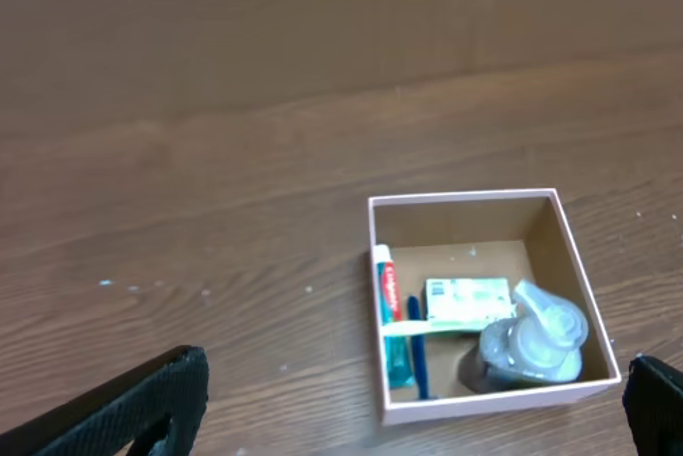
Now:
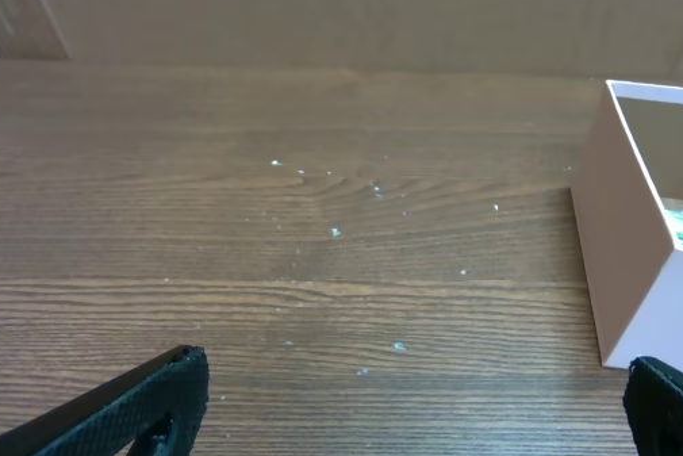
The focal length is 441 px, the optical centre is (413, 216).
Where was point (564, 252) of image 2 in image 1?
[361, 325]
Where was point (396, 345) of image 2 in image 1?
[239, 452]
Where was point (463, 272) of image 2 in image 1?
[284, 368]
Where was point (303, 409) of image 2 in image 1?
out of view
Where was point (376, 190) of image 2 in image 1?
[205, 294]
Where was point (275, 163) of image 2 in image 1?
[105, 282]
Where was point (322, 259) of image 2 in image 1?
hidden
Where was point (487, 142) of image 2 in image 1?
[300, 206]
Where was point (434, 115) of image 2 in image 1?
[250, 178]
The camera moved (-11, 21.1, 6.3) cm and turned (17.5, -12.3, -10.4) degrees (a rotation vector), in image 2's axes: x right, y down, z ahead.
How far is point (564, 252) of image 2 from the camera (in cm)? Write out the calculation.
Match in image 1: (361, 325)
Lens distortion: small
Corrected for the turn = (361, 325) rotated by (-17.5, 12.3, 10.4) degrees = (421, 479)
Disparity in y = 479 - 252 = 227 px
Pixels from centre = 479 - 216 = 263 px
Depth = (focal length · move down - pixels from centre · move ahead) / disparity = (441 · 21.1 - 263 · 6.3) / 227 = (9305.1 - 1656.9) / 227 = 7648.2 / 227 = 33.7 cm
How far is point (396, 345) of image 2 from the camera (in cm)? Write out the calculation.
Match in image 1: (239, 452)
Lens distortion: small
Corrected for the turn = (239, 452) rotated by (-17.5, 12.3, 10.4) degrees = (257, 599)
Disparity in y = 599 - 345 = 254 px
Pixels from centre = 599 - 216 = 383 px
Depth = (focal length · move down - pixels from centre · move ahead) / disparity = (441 · 21.1 - 383 · 6.3) / 254 = (9305.1 - 2412.9) / 254 = 6892.2 / 254 = 27.1 cm
